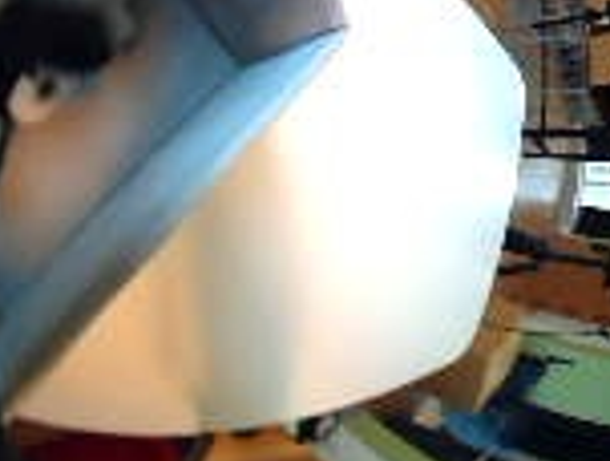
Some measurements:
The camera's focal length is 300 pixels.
[INFO] depth separation the spot at (268, 2) to the spot at (58, 204): 46 millimetres
[INFO] sensor-to-spot at (373, 123) distance: 375 millimetres
[INFO] the spot at (373, 123) → the spot at (268, 2) length: 248 millimetres
